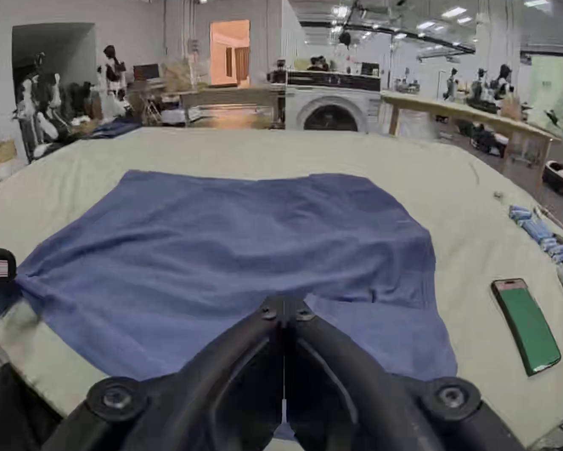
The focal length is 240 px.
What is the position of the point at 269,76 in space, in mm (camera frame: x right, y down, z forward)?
(-146, -1737, 2461)

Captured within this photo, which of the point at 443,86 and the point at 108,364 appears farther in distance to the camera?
the point at 443,86

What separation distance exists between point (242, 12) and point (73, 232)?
6.667 metres

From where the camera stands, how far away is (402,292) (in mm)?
272

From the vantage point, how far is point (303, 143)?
81.1 centimetres

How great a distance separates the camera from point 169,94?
1.432 meters

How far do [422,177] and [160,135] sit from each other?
3.404ft

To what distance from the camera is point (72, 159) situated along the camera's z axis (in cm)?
67.5

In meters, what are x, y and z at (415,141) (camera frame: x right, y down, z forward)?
(0.584, -0.347, 0.894)

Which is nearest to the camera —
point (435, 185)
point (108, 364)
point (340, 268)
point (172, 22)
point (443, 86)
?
point (108, 364)

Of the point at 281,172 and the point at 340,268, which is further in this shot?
the point at 281,172

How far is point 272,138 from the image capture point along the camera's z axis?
874 millimetres

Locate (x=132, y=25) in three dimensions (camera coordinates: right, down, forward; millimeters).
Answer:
(-3399, -4295, 3398)

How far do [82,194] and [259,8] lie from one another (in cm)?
647.5

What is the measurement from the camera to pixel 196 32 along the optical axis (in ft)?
15.332

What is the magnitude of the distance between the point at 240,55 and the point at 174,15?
2093mm

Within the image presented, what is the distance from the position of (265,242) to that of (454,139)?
486.4 cm

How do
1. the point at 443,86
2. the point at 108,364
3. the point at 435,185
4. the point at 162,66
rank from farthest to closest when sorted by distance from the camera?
the point at 443,86
the point at 162,66
the point at 435,185
the point at 108,364

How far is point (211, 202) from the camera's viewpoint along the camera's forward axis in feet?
1.427

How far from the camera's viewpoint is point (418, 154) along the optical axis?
2.418 feet

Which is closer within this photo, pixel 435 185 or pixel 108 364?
pixel 108 364

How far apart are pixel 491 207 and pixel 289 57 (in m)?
7.121

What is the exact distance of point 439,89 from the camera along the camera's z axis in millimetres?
5169
